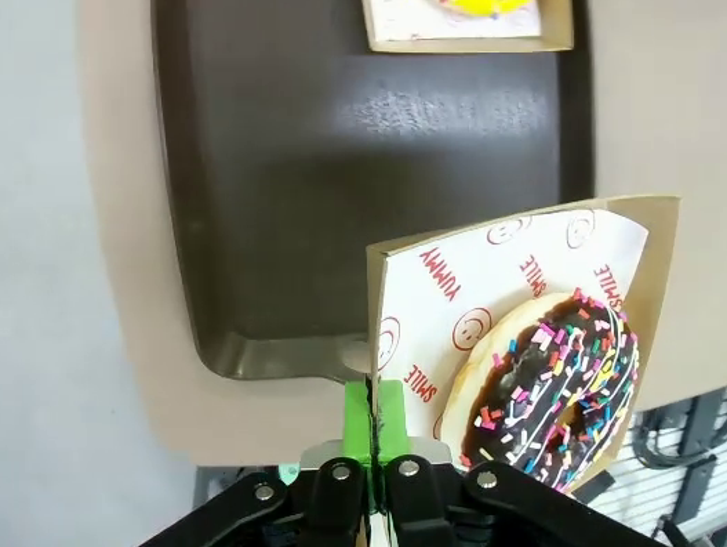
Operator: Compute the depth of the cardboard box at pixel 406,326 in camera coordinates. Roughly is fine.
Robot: 15 centimeters
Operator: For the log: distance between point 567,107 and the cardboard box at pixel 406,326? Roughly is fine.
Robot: 25 centimeters
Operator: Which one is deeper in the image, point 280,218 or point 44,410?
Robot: Point 44,410
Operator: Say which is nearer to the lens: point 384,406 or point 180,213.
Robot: Point 384,406
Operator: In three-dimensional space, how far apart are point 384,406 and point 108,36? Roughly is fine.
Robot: 31 centimeters
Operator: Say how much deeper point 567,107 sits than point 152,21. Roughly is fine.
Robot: 5 centimeters
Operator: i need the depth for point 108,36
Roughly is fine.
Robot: 29 centimeters
